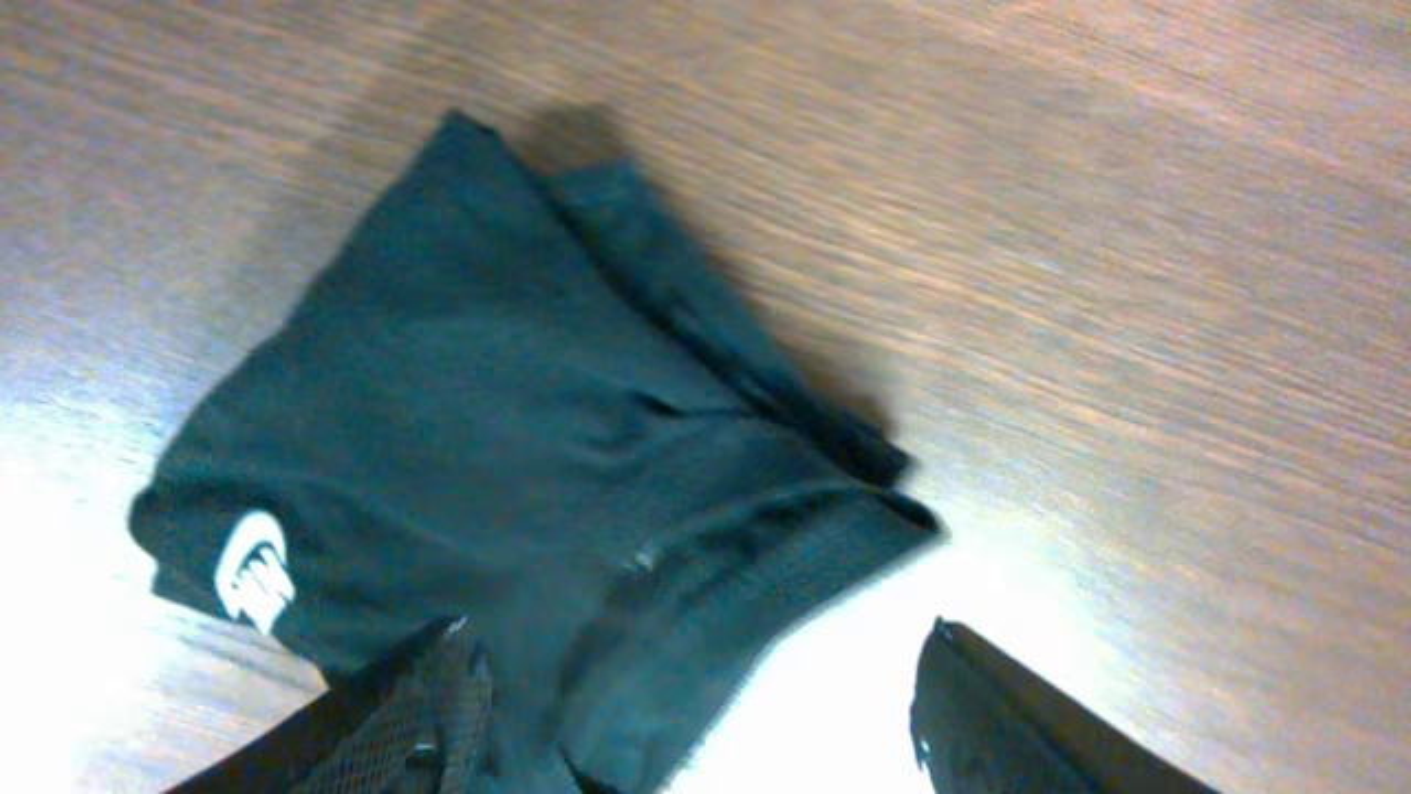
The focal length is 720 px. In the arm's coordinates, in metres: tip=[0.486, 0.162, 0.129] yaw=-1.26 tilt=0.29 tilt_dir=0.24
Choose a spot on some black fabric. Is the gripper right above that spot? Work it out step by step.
Black fabric: pixel (532, 442)
Spot straight below the gripper: (692, 474)
Error right in the image ≈ -0.044 m
Error up in the image ≈ 0.008 m
Image right, in the arm's axes = (cos(yaw), sin(yaw)) = (cos(-1.26), sin(-1.26)) = (0.306, -0.952)
Image up, in the arm's axes = (-sin(yaw), cos(yaw)) = (0.952, 0.306)
Move = error right * image right + error up * image up = -0.044 * (0.306, -0.952) + 0.008 * (0.952, 0.306) = (-0.006, 0.044) m
New position = tip + move = (0.486, 0.162) + (-0.006, 0.044) = (0.480, 0.206) m
Length of the move = sqrt((-0.006)^2 + 0.044^2) = 0.044 m
Lined up (within 0.02 m)? 0.044 >= 0.02, so no
